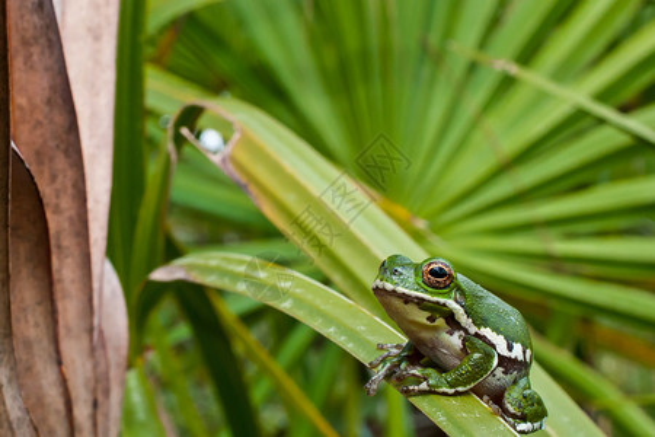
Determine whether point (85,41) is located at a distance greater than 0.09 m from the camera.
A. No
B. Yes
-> B. Yes
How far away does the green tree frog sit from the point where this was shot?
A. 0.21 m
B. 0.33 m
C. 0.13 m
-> A. 0.21 m
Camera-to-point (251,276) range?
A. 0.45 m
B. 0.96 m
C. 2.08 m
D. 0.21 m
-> D. 0.21 m
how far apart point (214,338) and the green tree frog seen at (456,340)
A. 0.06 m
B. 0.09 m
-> B. 0.09 m
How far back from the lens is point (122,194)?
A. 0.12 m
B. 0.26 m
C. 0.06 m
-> B. 0.26 m
